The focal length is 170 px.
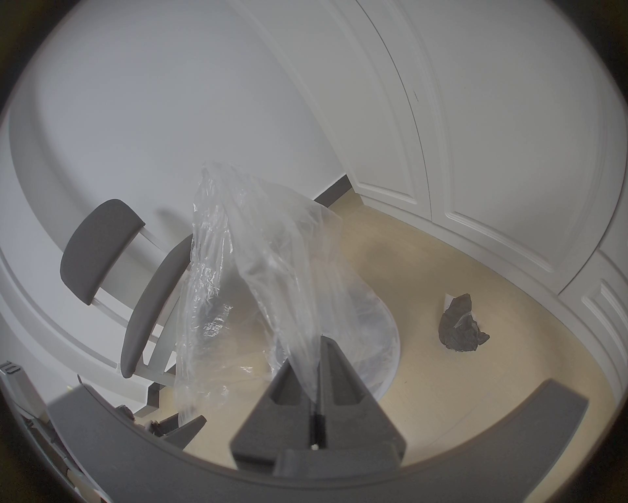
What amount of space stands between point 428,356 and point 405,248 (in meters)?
0.348

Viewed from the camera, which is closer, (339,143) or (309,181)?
(339,143)

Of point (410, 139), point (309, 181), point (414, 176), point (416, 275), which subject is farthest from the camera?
point (309, 181)

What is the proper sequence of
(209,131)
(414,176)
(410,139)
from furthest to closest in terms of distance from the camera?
(209,131) > (414,176) > (410,139)

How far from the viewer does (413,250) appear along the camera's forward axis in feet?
1.702

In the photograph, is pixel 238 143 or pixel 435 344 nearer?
pixel 435 344

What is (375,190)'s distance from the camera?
59.4cm

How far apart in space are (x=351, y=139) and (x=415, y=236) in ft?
1.297

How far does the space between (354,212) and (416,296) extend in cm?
50.9

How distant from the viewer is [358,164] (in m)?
0.560

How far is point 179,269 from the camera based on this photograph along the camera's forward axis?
30.7cm

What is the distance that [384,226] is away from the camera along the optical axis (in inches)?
25.77

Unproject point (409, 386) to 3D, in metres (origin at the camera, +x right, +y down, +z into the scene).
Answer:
(0.229, 0.317, 0.301)

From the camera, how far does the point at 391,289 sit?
0.483m

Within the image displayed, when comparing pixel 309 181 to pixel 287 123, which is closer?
pixel 287 123

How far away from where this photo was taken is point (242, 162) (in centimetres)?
66.8

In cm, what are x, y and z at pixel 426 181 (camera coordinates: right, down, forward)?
(28.6, -17.9, 35.9)

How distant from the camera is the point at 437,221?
0.423 m

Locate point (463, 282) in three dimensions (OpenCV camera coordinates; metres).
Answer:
(0.417, 0.084, 0.368)

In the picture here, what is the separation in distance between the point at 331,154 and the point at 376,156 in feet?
1.471

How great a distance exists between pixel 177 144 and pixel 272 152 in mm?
426

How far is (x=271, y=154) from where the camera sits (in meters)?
0.702

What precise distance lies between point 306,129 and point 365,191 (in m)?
0.420
